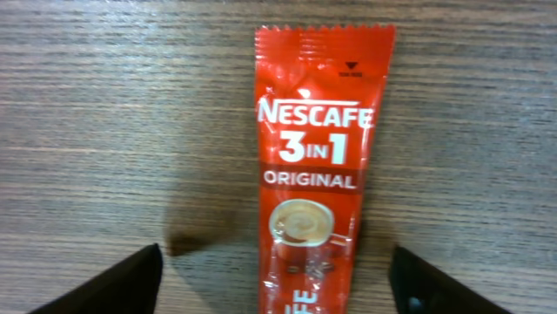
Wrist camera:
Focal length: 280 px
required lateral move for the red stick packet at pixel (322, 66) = right
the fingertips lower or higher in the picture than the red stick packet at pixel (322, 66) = lower
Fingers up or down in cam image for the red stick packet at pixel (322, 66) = up
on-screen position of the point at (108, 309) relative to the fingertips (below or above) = below
